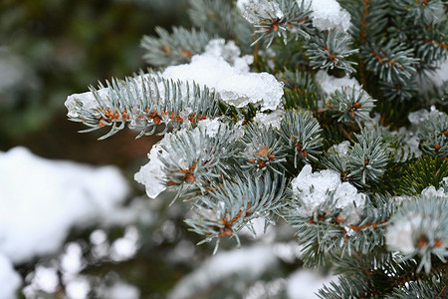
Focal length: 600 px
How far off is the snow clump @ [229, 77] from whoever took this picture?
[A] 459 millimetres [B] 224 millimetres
A

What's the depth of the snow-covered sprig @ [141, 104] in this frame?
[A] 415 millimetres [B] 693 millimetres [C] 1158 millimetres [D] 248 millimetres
A

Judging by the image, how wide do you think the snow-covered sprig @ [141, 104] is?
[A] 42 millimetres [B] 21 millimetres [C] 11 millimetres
A

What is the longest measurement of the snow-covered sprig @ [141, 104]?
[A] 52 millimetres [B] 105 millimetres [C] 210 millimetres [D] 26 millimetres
B

